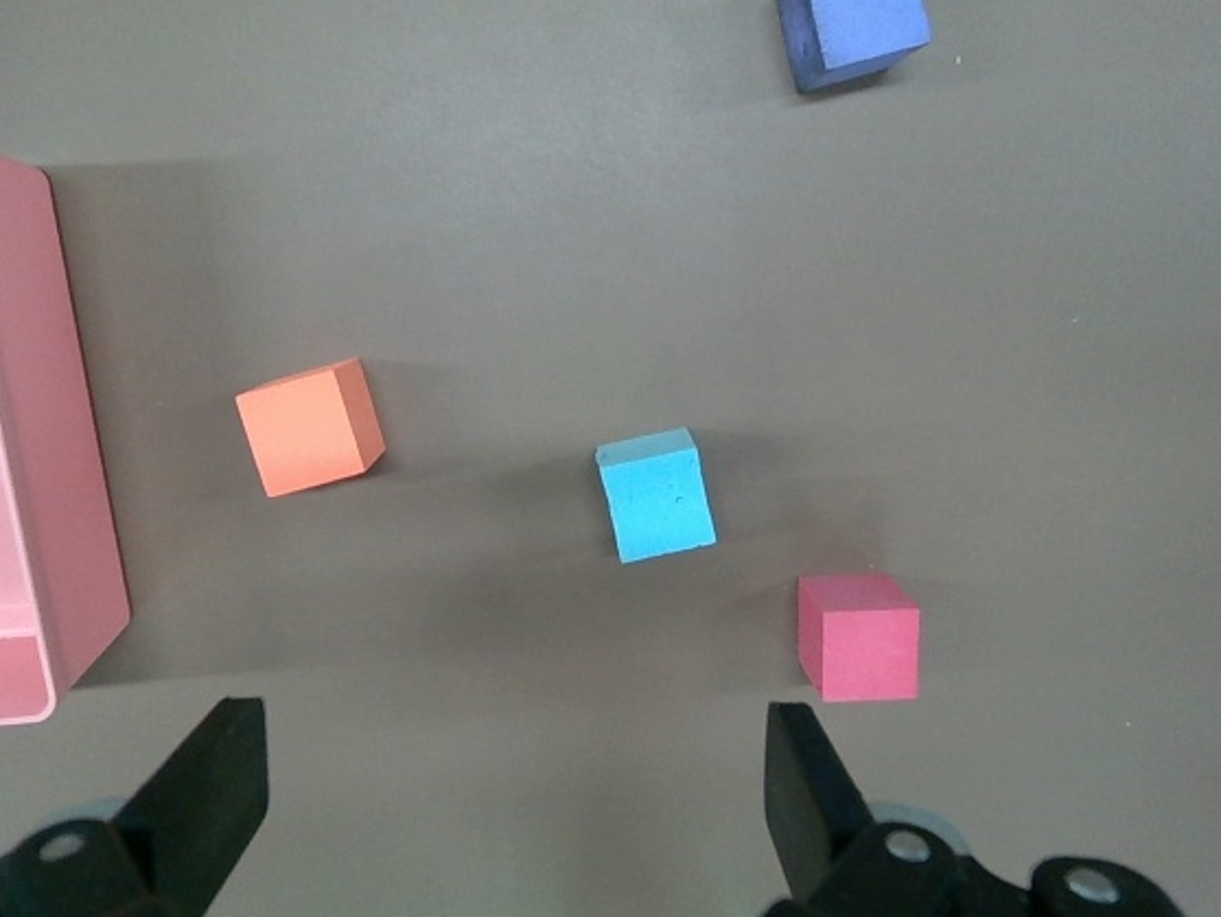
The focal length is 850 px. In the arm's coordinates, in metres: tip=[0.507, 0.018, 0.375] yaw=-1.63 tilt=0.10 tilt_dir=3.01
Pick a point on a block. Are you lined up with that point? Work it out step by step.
Block: pixel (852, 7)
Spot straight below the gripper: (561, 386)
Gap right in the picture ≈ 0.162 m
Gap up in the picture ≈ 0.210 m
Picture right, in the arm's axes = (cos(yaw), sin(yaw)) = (cos(-1.63), sin(-1.63)) = (-0.059, -0.998)
Picture up, in the arm's axes = (-sin(yaw), cos(yaw)) = (0.998, -0.059)
Move = gap right × picture right + gap up × picture up = 0.162 × (-0.059, -0.998) + 0.210 × (0.998, -0.059) = (0.200, -0.174) m
Goal = tip + move = (0.507, 0.018) + (0.200, -0.174) = (0.707, -0.156) m
Length of the move = √(0.200² + (-0.174)²) = 0.265 m
Lined up (within 0.02 m)? 0.265 ≥ 0.02, so no
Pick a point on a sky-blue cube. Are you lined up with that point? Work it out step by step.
Sky-blue cube: pixel (650, 473)
Spot straight below the gripper: (561, 386)
Gap right in the picture ≈ 0.052 m
Gap up in the picture ≈ -0.042 m
Picture right, in the arm's axes = (cos(yaw), sin(yaw)) = (cos(-1.63), sin(-1.63)) = (-0.059, -0.998)
Picture up, in the arm's axes = (-sin(yaw), cos(yaw)) = (0.998, -0.059)
Move = gap right × picture right + gap up × picture up = 0.052 × (-0.059, -0.998) + (-0.042) × (0.998, -0.059) = (-0.045, -0.049) m
Goal = tip + move = (0.507, 0.018) + (-0.045, -0.049) = (0.462, -0.031) m
Length of the move = √((-0.045)² + (-0.049)²) = 0.067 m
Lined up (within 0.02 m)? 0.067 ≥ 0.02, so no
